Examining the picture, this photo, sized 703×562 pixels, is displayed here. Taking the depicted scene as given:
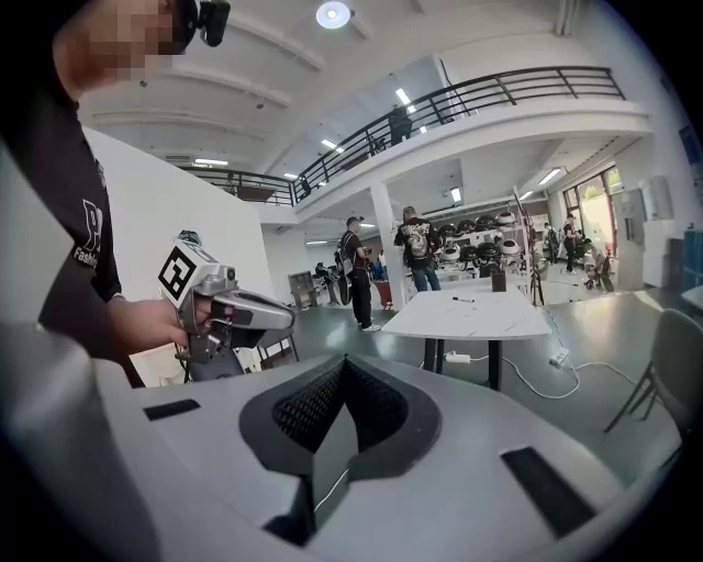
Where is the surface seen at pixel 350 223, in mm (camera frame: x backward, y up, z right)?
(-2795, 915, 5)

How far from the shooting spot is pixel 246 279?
1.740 m

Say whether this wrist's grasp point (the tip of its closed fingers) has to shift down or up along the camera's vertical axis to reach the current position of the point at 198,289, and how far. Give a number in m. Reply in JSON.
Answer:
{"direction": "up", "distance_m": 0.037}

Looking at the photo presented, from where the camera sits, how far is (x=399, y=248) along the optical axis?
2.818m

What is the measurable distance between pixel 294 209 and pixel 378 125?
2.877 metres

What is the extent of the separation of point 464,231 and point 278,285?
195.79 inches

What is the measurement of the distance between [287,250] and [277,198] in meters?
1.748

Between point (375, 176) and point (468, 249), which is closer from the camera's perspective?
point (468, 249)

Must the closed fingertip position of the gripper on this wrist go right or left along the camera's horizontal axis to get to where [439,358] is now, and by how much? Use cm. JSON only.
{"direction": "right", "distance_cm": 69.8}

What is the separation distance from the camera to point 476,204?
2.021 metres

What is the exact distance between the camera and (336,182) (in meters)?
3.171

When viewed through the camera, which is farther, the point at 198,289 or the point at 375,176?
the point at 375,176

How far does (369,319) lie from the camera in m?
2.789

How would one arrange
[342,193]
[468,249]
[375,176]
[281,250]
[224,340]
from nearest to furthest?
1. [224,340]
2. [468,249]
3. [375,176]
4. [342,193]
5. [281,250]

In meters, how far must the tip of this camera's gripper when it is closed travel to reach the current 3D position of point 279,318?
0.119

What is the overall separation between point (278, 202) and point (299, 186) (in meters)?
0.812

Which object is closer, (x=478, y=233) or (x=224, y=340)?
(x=224, y=340)

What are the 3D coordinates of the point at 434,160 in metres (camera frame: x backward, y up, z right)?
(-2.103, 1.784, 1.293)

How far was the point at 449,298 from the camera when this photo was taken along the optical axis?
993mm

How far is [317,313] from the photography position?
4479 millimetres

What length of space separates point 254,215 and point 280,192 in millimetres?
2791

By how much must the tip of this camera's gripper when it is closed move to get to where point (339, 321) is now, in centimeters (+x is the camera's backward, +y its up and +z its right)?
(-341.1, -92.0, -22.5)

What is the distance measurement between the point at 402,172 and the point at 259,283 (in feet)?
9.105

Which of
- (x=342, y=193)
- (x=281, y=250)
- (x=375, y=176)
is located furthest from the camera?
(x=281, y=250)

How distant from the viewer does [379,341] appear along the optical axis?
2273 mm

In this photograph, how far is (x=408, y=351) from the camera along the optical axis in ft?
6.091

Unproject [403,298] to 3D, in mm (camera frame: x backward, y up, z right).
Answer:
(-2902, -394, 956)
